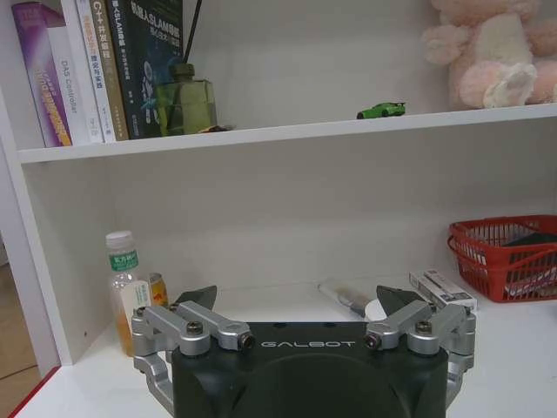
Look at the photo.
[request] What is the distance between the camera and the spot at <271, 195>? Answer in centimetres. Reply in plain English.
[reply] The distance between the camera and the spot at <271, 195> comes out to 73.4 cm.
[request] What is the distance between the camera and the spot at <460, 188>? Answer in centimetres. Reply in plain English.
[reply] The distance between the camera and the spot at <460, 188> comes out to 73.6 cm.
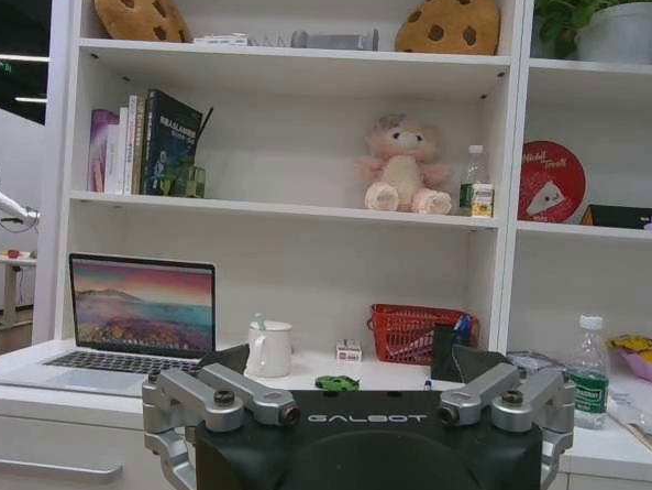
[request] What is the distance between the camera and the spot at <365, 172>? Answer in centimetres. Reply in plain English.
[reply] The distance between the camera and the spot at <365, 172> comes out to 106.1 cm.
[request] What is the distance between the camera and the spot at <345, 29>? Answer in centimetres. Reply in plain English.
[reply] The distance between the camera and the spot at <345, 29> comes out to 117.6 cm.
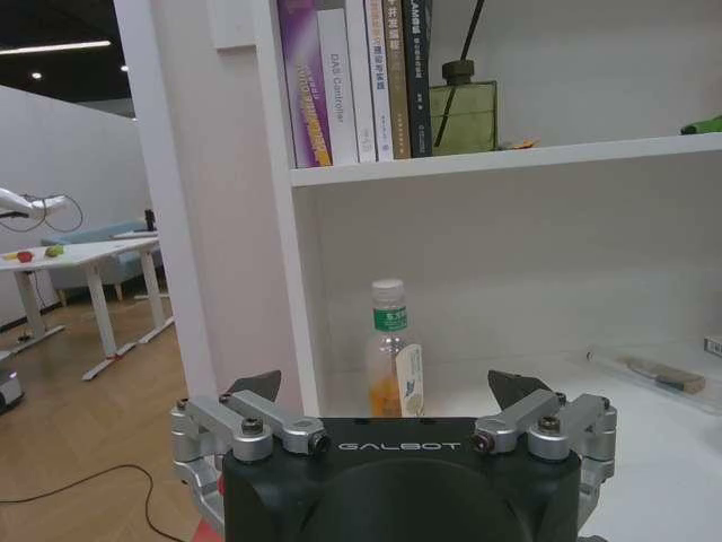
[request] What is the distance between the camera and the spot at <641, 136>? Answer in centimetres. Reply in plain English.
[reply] The distance between the camera and the spot at <641, 136> comes out to 69.4 cm.
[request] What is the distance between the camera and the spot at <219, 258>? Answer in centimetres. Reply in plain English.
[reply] The distance between the camera and the spot at <219, 258> comes out to 73.9 cm.
